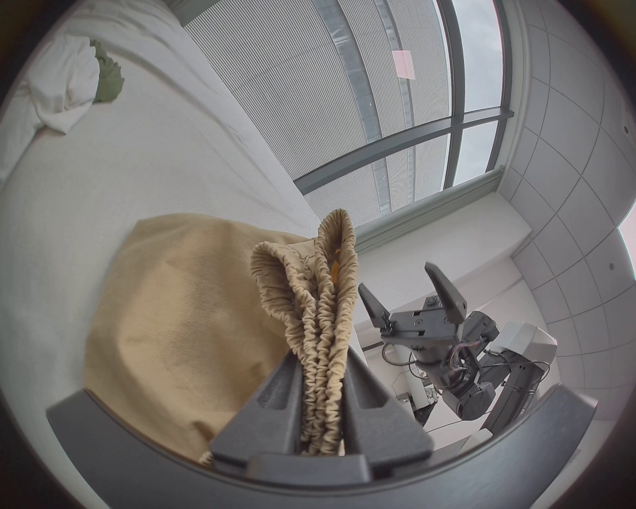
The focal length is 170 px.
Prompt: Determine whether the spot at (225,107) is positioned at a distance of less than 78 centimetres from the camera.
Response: Yes.

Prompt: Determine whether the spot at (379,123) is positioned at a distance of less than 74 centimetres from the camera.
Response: No.

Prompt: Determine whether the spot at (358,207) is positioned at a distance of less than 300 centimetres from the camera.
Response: Yes.

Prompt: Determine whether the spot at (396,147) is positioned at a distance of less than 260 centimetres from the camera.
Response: Yes.

